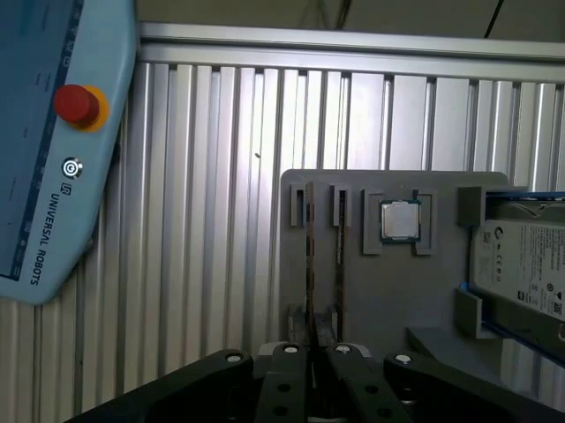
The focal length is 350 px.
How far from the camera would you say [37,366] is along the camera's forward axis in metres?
0.329

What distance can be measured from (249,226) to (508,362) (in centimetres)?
27.6

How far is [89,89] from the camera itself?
271 mm

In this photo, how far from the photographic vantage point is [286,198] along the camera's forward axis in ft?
1.030

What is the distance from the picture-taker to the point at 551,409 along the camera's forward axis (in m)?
0.078

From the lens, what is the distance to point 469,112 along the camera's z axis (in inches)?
12.50

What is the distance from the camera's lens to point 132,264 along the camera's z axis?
32.1cm

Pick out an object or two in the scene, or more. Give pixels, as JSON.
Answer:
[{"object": "ram stick", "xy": [310, 263]}]

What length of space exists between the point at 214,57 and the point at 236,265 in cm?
19.0

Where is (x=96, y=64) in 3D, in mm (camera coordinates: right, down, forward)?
(-146, -118, 270)

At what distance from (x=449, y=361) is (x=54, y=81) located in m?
0.371

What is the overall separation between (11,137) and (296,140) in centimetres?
23.7

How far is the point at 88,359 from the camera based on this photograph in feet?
1.071

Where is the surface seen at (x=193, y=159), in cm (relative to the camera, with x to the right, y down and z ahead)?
(-8.1, -5.1, 31.7)

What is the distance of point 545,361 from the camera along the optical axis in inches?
12.86
